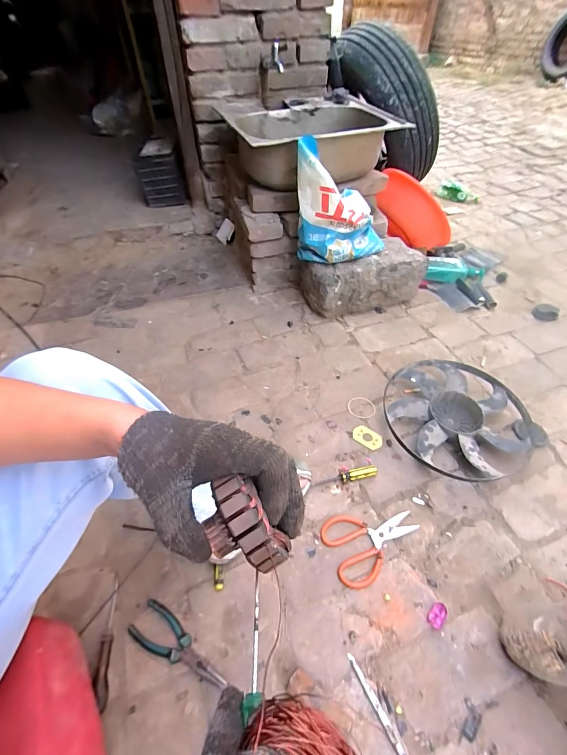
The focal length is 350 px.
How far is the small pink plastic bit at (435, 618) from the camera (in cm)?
62.0
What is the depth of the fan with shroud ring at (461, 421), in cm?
87.2
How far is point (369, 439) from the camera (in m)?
0.853
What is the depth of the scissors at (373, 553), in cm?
70.1
